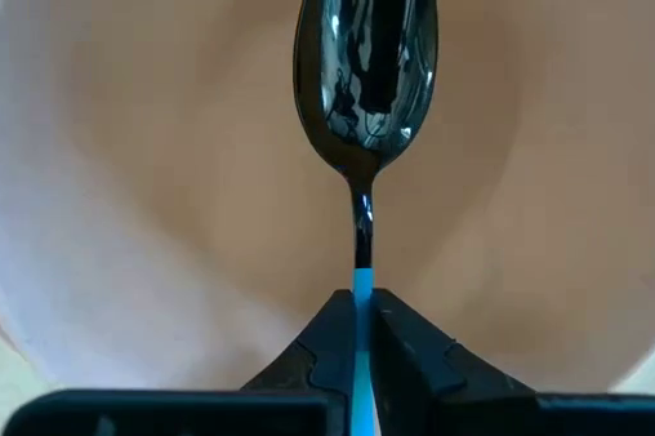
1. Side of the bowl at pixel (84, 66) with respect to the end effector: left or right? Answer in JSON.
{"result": "left"}
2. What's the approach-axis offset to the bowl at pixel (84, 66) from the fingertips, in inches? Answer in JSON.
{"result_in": 1.7}
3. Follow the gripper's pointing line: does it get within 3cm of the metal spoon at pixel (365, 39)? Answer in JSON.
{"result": false}
